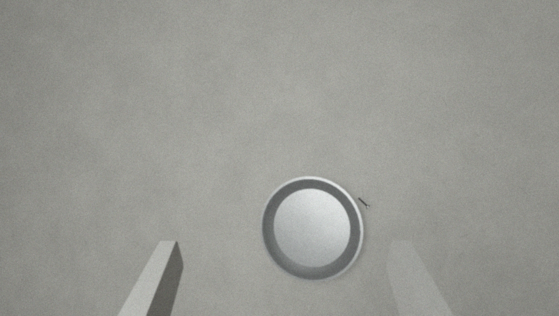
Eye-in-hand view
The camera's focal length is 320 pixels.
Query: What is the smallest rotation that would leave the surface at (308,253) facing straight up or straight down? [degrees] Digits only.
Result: 0
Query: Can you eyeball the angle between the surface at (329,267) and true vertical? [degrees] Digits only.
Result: 60
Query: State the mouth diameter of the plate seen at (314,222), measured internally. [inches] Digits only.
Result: 5
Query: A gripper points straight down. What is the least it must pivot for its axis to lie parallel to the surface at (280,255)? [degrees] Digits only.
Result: 58
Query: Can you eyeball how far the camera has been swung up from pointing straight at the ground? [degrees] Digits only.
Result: 16
